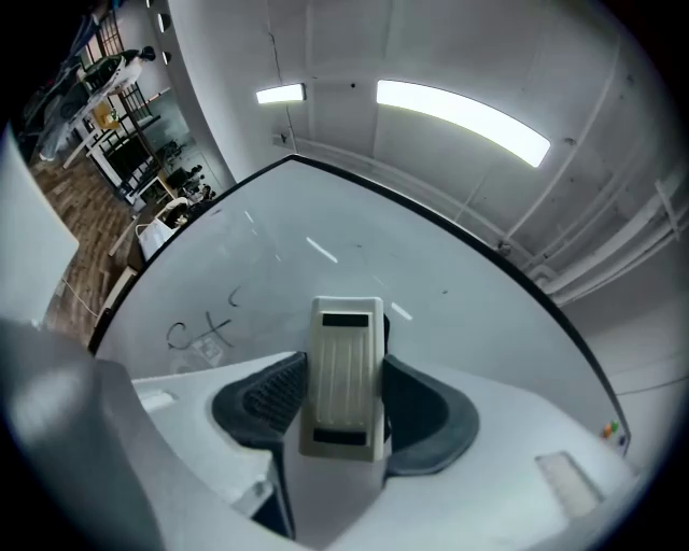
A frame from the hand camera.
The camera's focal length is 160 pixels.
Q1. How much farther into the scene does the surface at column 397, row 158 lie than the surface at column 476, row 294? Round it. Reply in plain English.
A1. The depth of the surface at column 397, row 158 exceeds that of the surface at column 476, row 294 by 165 cm.

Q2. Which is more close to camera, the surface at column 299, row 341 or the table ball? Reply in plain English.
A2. I can't tell, because I don't see any table ball.

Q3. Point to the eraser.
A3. column 345, row 376

